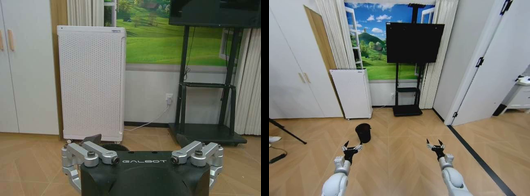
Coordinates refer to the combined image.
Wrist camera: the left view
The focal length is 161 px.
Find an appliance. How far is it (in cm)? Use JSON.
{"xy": [91, 81], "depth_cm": 139.3}
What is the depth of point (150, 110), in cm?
197.8
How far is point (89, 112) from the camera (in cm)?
145.9
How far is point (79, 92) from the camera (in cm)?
142.0
